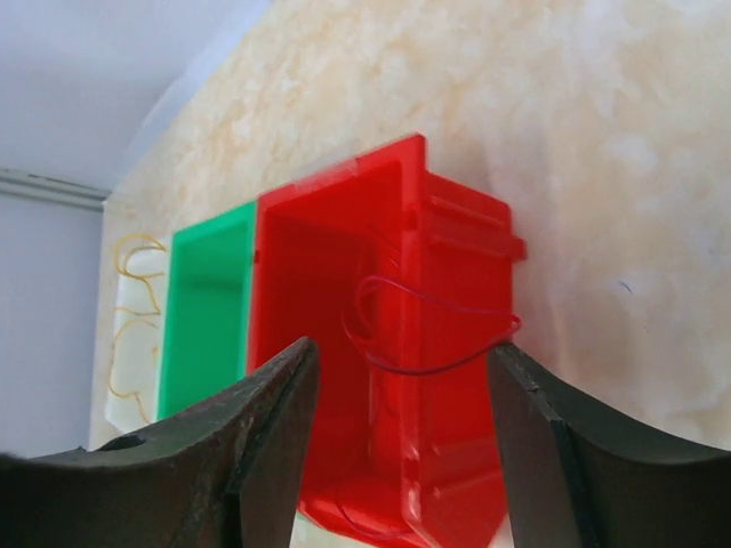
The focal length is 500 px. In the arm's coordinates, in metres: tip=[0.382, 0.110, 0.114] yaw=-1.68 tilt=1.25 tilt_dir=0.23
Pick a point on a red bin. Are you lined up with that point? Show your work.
Red bin: at (372, 222)
Where the gripper would land if lowered vertically: (564, 362)
Error right in the image ≈ -0.091 m
Error up in the image ≈ 0.079 m
Image right, in the arm's axes = (cos(yaw), sin(yaw)) = (cos(-1.68), sin(-1.68)) = (-0.109, -0.994)
Image up, in the arm's axes = (-sin(yaw), cos(yaw)) = (0.994, -0.109)
Move = error right * image right + error up * image up = -0.091 * (-0.109, -0.994) + 0.079 * (0.994, -0.109) = (0.088, 0.082) m
Target = tip + move = (0.382, 0.110) + (0.088, 0.082) = (0.470, 0.192) m
Distance to move = sqrt(0.088^2 + 0.082^2) = 0.120 m
Lined up (within 0.02 m)? 0.120 >= 0.02, so no
